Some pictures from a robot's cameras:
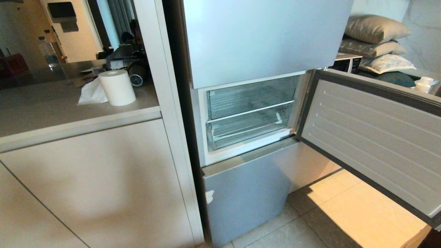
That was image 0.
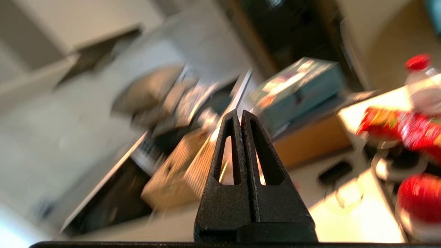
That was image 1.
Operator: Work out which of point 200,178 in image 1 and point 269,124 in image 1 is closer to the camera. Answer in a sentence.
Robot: From the camera's viewpoint, the closer of point 200,178 in image 1 and point 269,124 in image 1 is point 269,124 in image 1.
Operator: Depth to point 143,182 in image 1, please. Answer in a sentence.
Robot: The photo places point 143,182 in image 1 at a depth of 105 cm.
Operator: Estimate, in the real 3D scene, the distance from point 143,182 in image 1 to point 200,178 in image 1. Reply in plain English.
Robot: Straight-line distance, point 143,182 in image 1 to point 200,178 in image 1: 34 cm.
